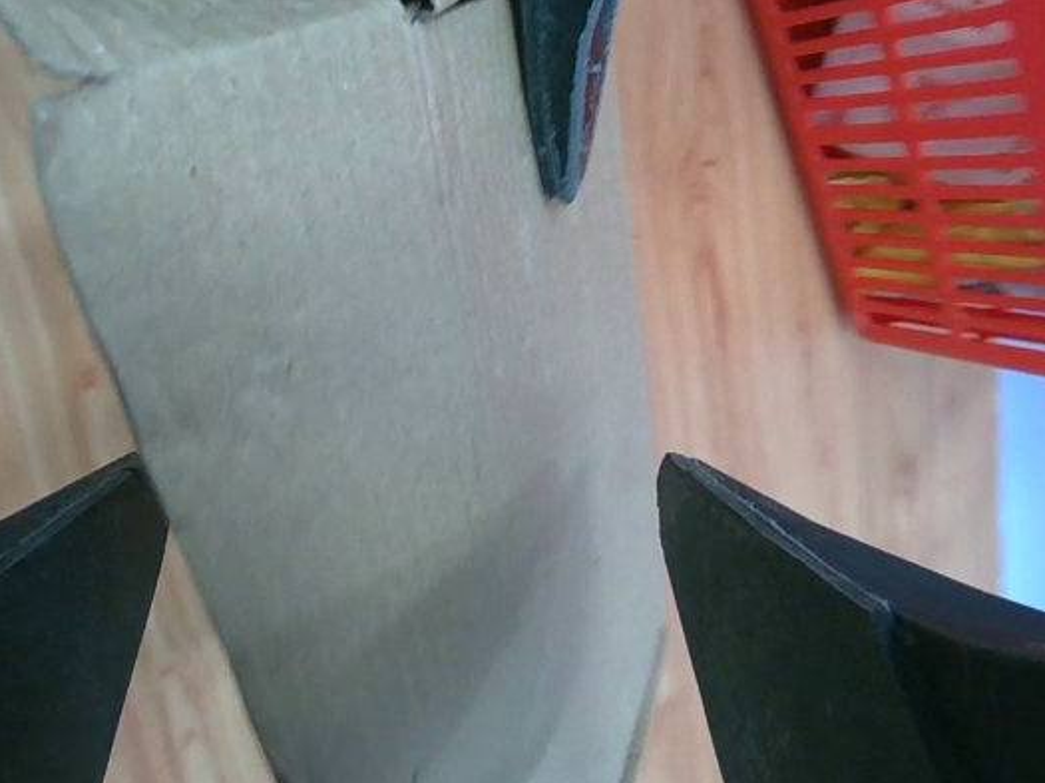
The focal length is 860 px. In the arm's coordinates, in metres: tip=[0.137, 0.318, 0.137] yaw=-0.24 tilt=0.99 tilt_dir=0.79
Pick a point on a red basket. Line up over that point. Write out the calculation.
Red basket: pixel (1014, 42)
Spot straight below the gripper: (138, 410)
Error right in the image ~ 0.294 m
Error up in the image ~ 0.129 m
Image right, in the arm's axes = (cos(yaw), sin(yaw)) = (cos(-0.24), sin(-0.24)) = (0.971, -0.238)
Image up, in the arm's axes = (-sin(yaw), cos(yaw)) = (0.238, 0.971)
Move = error right * image right + error up * image up = 0.294 * (0.971, -0.238) + 0.129 * (0.238, 0.971) = (0.316, 0.055) m
New position = tip + move = (0.137, 0.318) + (0.316, 0.055) = (0.453, 0.373) m
Length of the move = sqrt(0.316**2 + 0.055**2) = 0.321 m
Already lined up (within 0.02 m)? 0.321 >= 0.02, so no
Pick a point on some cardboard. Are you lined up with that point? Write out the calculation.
Cardboard: pixel (365, 317)
Spot straight below the gripper: (138, 410)
Error right in the image ~ -0.024 m (measured parallel to the ground, though from here the point appears right of the landing spot)
Error up in the image ~ 0.028 m
Image right, in the arm's axes = (cos(yaw), sin(yaw)) = (cos(-0.24), sin(-0.24)) = (0.971, -0.238)
Image up, in the arm's axes = (-sin(yaw), cos(yaw)) = (0.238, 0.971)
Move = error right * image right + error up * image up = -0.024 * (0.971, -0.238) + 0.028 * (0.238, 0.971) = (-0.017, 0.033) m
New position = tip + move = (0.137, 0.318) + (-0.017, 0.033) = (0.120, 0.351) m
Length of the move = sqrt((-0.017)**2 + 0.033**2) = 0.037 m
Lined up (within 0.02 m)? 0.037 >= 0.02, so no
